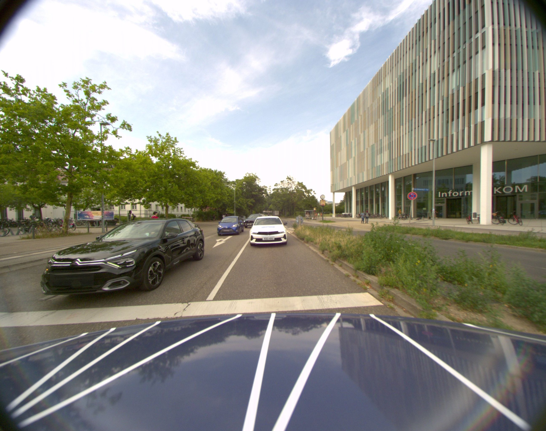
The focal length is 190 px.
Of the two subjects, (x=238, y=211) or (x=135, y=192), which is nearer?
(x=135, y=192)

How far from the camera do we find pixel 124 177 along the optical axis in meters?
13.1

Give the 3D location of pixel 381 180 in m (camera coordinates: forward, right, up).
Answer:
(40.45, 22.71, 7.82)

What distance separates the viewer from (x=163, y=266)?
4535 millimetres

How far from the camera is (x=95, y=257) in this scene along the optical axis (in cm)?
376

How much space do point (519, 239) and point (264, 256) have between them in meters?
11.5

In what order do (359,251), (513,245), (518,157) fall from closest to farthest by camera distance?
(359,251), (513,245), (518,157)

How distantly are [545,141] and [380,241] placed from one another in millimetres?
35481

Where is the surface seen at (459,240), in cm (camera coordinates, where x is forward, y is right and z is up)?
(1046, 1013, -124)

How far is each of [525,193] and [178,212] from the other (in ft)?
238

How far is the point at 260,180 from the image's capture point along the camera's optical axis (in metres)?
63.5

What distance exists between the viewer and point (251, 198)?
67.4m

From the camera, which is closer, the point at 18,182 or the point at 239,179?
the point at 18,182

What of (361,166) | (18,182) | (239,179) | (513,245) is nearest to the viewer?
(513,245)

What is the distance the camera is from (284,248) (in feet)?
30.9

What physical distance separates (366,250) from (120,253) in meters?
5.66

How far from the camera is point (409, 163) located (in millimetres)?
28715

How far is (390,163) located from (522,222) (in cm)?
1723

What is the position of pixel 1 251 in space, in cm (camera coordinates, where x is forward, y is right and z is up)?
(829, -1177, -147)

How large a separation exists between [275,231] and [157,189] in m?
25.3

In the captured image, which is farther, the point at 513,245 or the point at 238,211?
the point at 238,211

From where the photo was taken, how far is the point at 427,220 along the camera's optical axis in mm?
28121

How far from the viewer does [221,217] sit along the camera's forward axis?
55.3 metres
